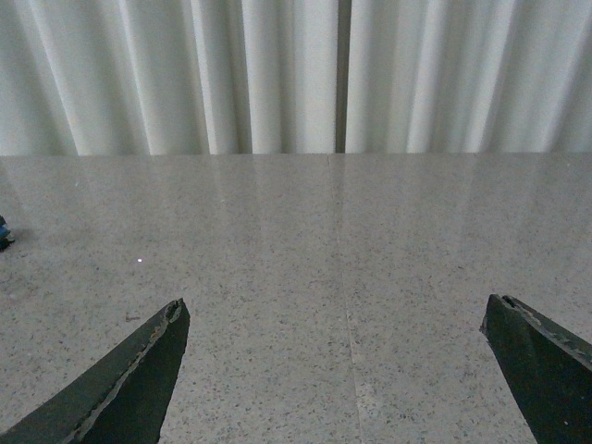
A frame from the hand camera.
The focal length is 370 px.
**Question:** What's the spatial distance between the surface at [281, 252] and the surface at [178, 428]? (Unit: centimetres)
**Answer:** roughly 20.9 cm

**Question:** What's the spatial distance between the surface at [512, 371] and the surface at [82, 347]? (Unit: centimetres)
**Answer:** roughly 31.0 cm

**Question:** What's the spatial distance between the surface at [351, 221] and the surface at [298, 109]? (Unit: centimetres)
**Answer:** roughly 30.7 cm

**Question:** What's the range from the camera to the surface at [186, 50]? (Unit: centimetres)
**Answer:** roughly 65.5 cm

